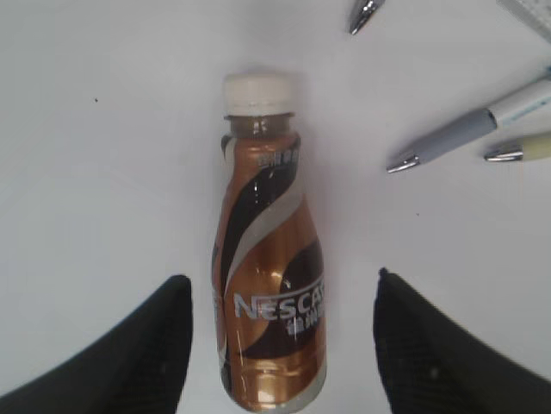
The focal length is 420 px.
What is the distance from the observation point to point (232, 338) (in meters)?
0.207

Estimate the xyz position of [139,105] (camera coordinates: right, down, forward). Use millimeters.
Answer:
(-74, -47, 231)

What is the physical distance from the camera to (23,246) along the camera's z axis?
26.3 cm

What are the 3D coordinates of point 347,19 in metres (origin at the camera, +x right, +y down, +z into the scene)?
(0.035, -0.085, 0.210)

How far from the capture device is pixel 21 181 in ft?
0.820

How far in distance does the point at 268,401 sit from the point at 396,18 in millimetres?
197

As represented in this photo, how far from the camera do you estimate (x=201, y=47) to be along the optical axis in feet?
0.719

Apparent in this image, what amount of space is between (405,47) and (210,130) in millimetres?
109

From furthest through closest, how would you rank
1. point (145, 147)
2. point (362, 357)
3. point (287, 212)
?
1. point (362, 357)
2. point (145, 147)
3. point (287, 212)

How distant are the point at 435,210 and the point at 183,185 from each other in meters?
0.142

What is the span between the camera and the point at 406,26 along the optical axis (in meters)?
0.209

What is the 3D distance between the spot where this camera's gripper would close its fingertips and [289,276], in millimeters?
75

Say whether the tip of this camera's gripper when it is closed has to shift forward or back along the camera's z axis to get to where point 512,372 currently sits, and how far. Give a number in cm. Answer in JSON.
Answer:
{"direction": "back", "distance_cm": 4.8}

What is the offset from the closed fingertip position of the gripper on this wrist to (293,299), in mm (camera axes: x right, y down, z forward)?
(6, 18, 76)

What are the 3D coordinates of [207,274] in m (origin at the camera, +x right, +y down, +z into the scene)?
(-0.042, 0.050, 0.259)

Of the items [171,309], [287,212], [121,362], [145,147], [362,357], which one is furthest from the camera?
[362,357]

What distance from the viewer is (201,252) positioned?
10.01 inches

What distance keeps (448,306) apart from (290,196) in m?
0.129

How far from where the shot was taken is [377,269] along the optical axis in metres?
0.249

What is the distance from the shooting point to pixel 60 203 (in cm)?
25.2

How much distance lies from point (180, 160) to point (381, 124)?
112mm

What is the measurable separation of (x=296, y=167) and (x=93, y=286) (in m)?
0.158

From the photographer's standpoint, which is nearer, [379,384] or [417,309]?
[417,309]

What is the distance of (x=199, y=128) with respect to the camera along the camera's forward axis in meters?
0.232

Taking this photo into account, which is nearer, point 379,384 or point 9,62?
point 9,62

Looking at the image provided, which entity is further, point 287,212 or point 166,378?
point 287,212

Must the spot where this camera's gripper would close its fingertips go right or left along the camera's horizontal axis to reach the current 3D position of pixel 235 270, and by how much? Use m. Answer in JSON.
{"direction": "left", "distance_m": 0.021}
